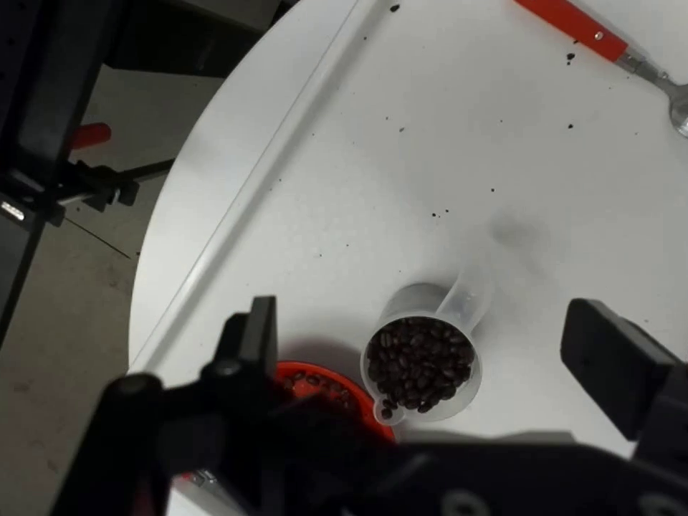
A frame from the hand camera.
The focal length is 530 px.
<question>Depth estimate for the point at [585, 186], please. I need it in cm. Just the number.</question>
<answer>40.4</answer>
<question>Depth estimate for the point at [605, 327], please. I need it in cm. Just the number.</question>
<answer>14.3</answer>
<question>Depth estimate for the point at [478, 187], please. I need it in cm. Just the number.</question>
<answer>41.7</answer>
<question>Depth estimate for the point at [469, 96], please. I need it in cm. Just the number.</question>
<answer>39.9</answer>
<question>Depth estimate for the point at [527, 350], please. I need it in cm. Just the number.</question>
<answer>44.8</answer>
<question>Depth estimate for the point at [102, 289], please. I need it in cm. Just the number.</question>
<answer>136.7</answer>
